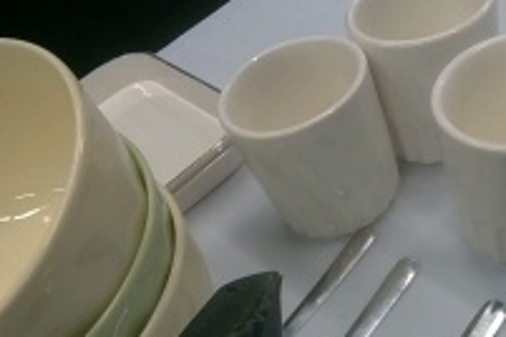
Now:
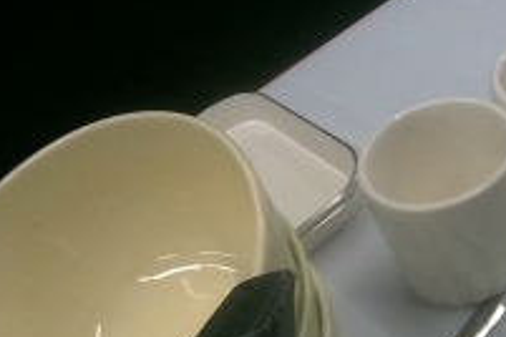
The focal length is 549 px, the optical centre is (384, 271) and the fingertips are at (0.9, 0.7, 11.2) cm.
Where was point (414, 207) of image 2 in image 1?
[266, 134]
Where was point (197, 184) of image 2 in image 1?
[47, 116]
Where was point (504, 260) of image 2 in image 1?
[369, 190]
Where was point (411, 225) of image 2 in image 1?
[276, 159]
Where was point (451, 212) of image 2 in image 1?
[308, 141]
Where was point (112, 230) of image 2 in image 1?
out of view
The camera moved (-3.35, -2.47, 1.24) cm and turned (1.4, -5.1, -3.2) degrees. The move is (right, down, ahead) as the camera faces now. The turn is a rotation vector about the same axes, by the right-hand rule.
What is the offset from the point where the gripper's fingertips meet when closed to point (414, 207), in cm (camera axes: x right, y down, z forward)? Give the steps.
Same point in image 1: (266, 134)
Lens distortion: small
Corrected for the turn = (266, 134) rotated by (-1.4, 5.1, 3.2) degrees = (324, 145)
Shift in x = 324 - 414 = -90 px
Pixels from centre = 324 - 384 = -60 px
Depth = (focal length * move right - pixels from centre * move ahead) / shift = (549 * (-3.35) - (-60) * 1.24) / (-90) = (-1839.15 - (-74.4)) / (-90) = -1764.75 / (-90) = 19.6 cm
Right of the camera = (x - centre x) * depth / focal length = (414 - 384) * 19.6 / 549 = 1.1 cm
Down from the camera = (y - centre y) * depth / focal length = (207 - 271) * 19.6 / 549 = -2.3 cm
From the fingertips = (right, down, depth) - fingertips = (1.1, -2.3, 19.6) - (0.9, 0.7, 11.2) = (0.2, -3.0, 8.4) cm
Between the fingers? no
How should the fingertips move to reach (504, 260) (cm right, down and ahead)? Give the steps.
Same point in image 1: (369, 190)
Lens distortion: small
Corrected for the turn = (369, 190) rotated by (-1.4, 5.1, 3.2) degrees = (422, 204)
Shift in x = 422 - 504 = -82 px
Pixels from centre = 422 - 384 = 38 px
Depth = (focal length * move right - pixels from centre * move ahead) / shift = (549 * (-3.35) - 38 * 1.24) / (-82) = (-1839.15 - 47.12) / (-82) = -1886.27 / (-82) = 23.0 cm
Right of the camera = (x - centre x) * depth / focal length = (504 - 384) * 23.0 / 549 = 5.0 cm
Down from the camera = (y - centre y) * depth / focal length = (260 - 271) * 23.0 / 549 = -0.5 cm
From the fingertips = (right, down, depth) - fingertips = (5.0, -0.5, 23.0) - (0.9, 0.7, 11.2) = (4.1, -1.2, 11.8) cm
Between the fingers? no
